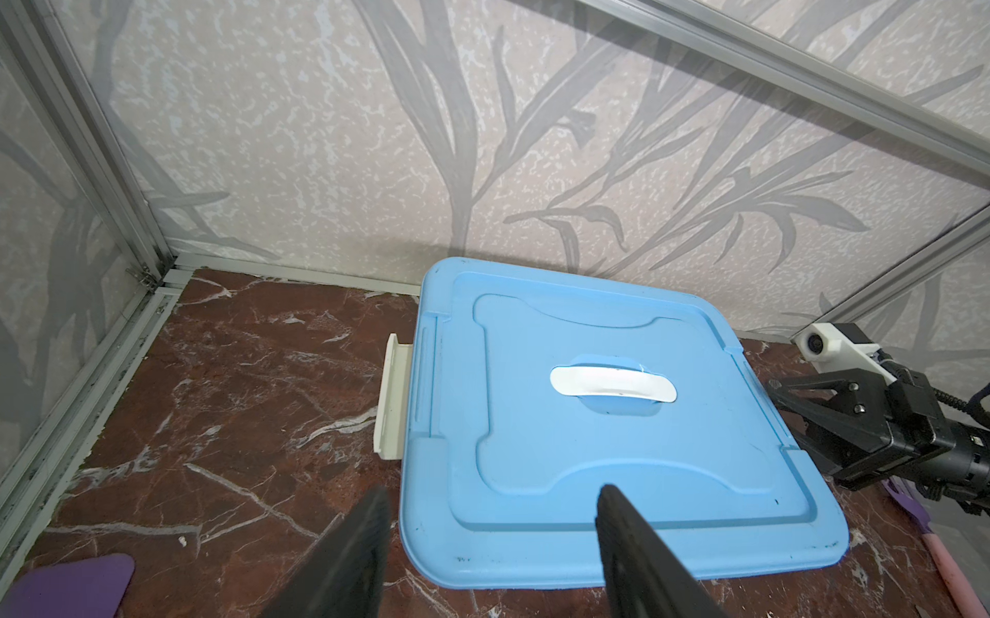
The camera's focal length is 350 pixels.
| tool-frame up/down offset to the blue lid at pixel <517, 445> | 10.2 centimeters down |
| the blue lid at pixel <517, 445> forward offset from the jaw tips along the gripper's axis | 11.5 centimeters |
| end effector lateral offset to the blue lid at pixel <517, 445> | 1.9 centimeters right |
